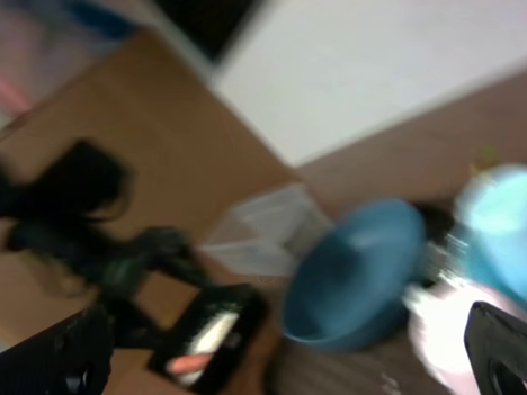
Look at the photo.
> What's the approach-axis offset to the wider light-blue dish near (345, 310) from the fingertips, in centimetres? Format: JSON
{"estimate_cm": 27.1}
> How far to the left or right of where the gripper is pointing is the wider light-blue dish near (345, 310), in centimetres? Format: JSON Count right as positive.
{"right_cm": 7.5}
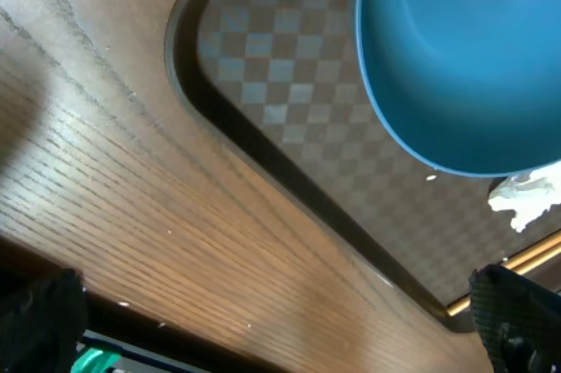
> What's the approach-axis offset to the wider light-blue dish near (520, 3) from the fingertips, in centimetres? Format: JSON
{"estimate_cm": 15.7}
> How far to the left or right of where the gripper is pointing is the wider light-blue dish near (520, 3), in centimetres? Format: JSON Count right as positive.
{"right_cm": 12.9}
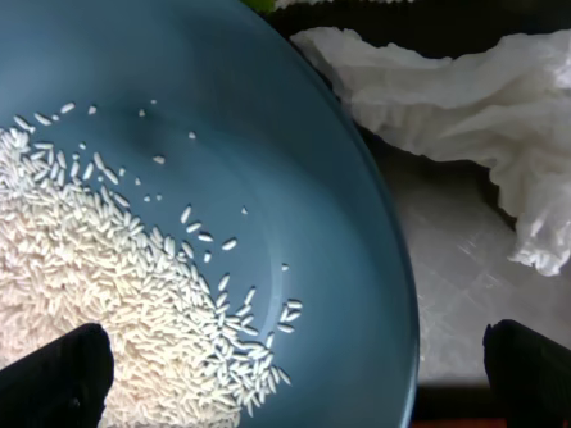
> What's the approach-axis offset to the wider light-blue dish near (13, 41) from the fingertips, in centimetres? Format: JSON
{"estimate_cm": 7.1}
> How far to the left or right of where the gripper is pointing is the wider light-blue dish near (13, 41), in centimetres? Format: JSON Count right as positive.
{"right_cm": -9.0}
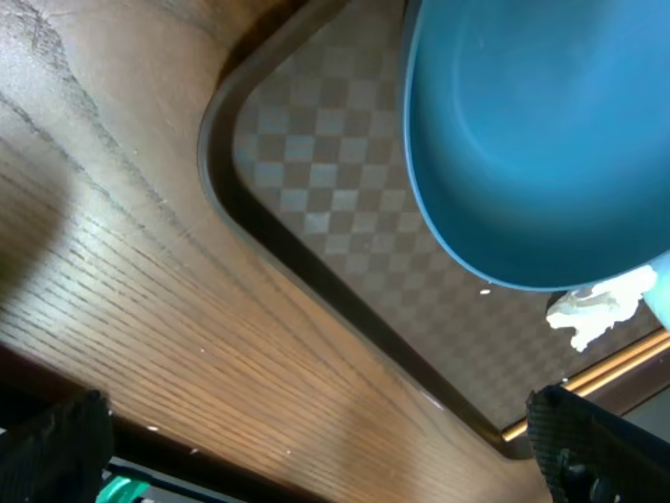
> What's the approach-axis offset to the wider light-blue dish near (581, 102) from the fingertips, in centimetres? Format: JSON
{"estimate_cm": 15.7}
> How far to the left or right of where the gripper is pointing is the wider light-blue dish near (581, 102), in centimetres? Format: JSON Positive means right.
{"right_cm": 12.9}
